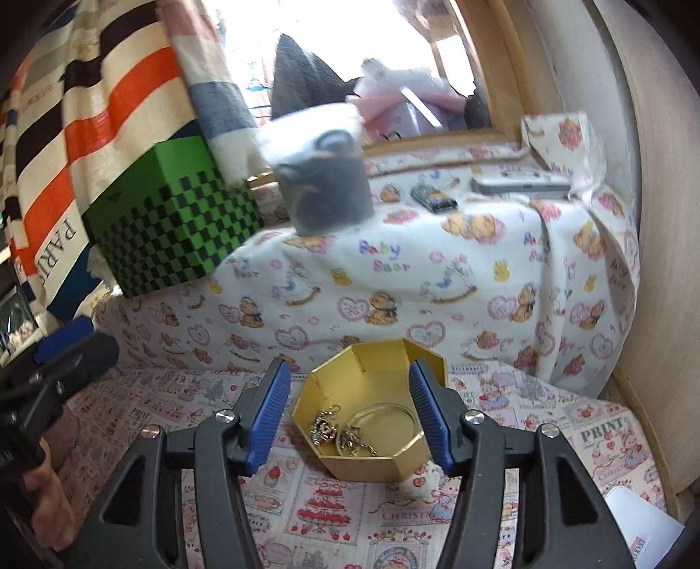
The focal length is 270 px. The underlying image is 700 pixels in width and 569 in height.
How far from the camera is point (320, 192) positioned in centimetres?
20.5

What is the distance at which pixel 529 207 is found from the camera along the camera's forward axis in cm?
16.8

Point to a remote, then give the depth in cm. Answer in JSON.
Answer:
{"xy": [521, 186], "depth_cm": 18.7}

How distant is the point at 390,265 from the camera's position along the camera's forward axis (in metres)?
0.203

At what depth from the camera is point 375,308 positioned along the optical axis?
0.769 ft

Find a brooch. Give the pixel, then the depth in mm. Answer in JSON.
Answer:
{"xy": [324, 427], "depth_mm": 209}

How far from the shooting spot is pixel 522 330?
0.216m

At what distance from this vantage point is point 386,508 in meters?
0.139

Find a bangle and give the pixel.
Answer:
(385, 412)

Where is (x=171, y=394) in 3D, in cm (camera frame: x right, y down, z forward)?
(-24.6, 13.6, 29.0)

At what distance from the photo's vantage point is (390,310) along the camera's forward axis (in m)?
0.233

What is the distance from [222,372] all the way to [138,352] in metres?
0.207

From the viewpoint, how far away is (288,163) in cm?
19.3

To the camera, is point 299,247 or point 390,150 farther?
point 390,150

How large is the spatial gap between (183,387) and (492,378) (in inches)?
14.79

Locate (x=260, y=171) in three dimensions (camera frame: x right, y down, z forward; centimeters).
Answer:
(-9.3, -12.6, 24.3)

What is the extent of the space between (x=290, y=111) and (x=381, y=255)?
0.473m

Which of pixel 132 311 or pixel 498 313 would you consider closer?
pixel 498 313

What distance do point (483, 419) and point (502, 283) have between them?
155 mm

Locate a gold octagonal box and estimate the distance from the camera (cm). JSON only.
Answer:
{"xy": [363, 363], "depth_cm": 25.9}
